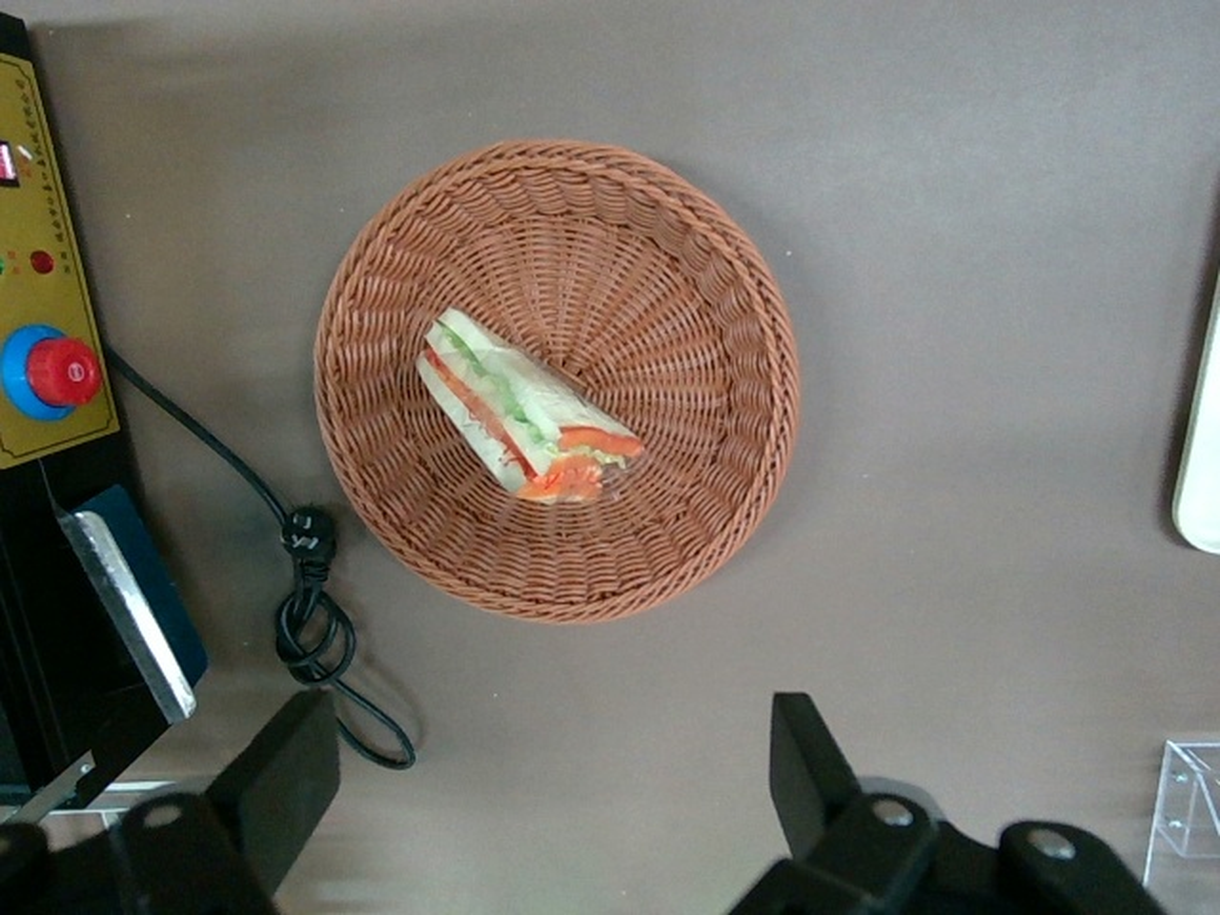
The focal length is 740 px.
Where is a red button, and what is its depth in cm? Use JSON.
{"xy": [60, 372], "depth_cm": 43.2}
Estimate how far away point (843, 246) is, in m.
0.45
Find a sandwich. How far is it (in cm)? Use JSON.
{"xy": [517, 410], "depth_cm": 39.5}
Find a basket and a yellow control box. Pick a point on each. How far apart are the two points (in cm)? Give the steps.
Basket: at (734, 477), depth ≈ 46.3 cm
Yellow control box: at (40, 284), depth ≈ 44.0 cm
Offset across the image ≈ 43.4 cm
Depth offset = 46.3 - 44.0 = 2.3 cm
Straight-line distance = sqrt(offset across the image^2 + depth offset^2) = sqrt(43.4^2 + 2.3^2) = 43.5 cm
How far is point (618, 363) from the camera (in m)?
0.47
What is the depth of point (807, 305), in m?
0.46
